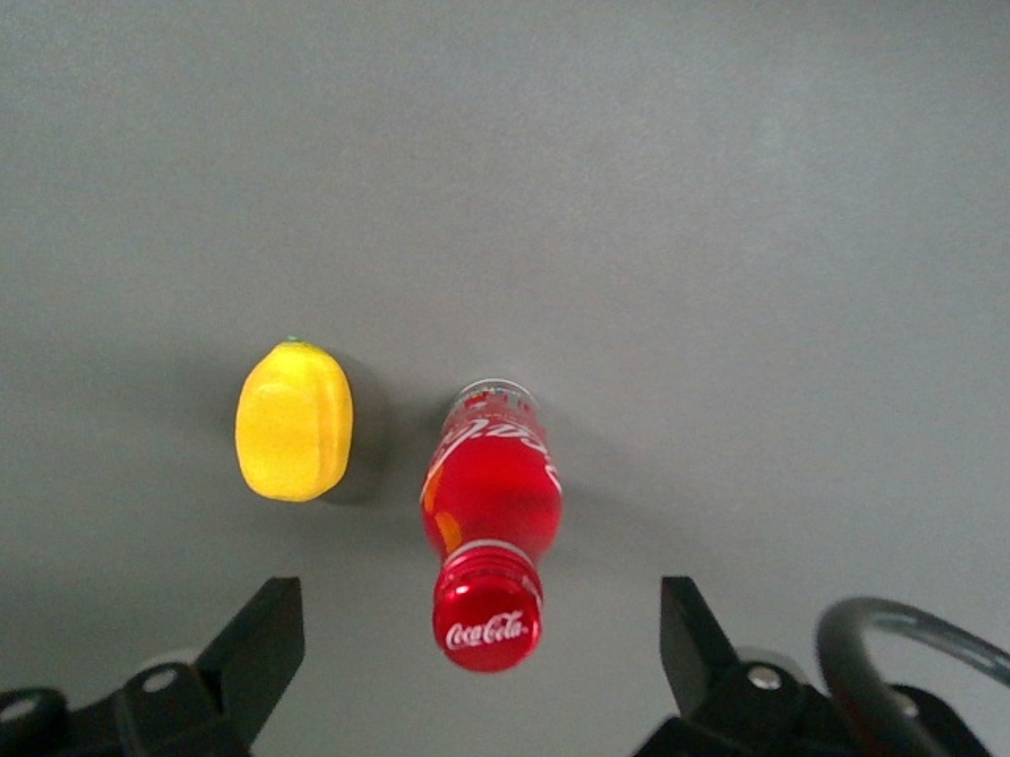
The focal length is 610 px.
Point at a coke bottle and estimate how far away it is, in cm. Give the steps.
Position in the image: (493, 489)
Edge pixels: (425, 525), (557, 525)
Size in the image = 557 - 425 = 132 px
Actual size ≈ 4.2 cm
Distance from the camera = focal length · actual size / size in the image = 610 · 4.2 / 132 = 19.4 cm
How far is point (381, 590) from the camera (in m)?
0.338
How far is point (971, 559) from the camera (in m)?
0.348
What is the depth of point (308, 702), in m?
0.349
